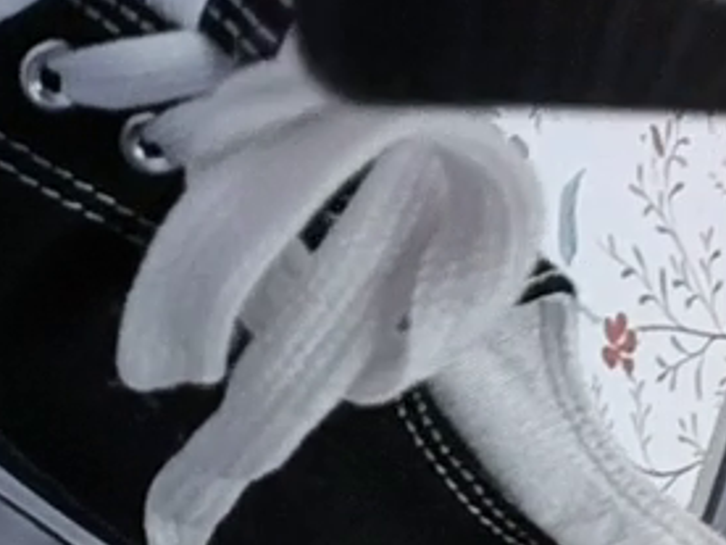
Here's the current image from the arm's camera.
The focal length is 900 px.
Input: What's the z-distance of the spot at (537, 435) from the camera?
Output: 14.0 cm
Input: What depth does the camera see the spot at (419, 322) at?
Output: 7.4 cm
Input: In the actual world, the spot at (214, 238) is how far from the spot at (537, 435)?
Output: 8.7 cm
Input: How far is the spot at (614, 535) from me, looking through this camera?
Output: 14.0 cm
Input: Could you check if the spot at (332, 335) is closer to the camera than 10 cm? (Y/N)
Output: Y
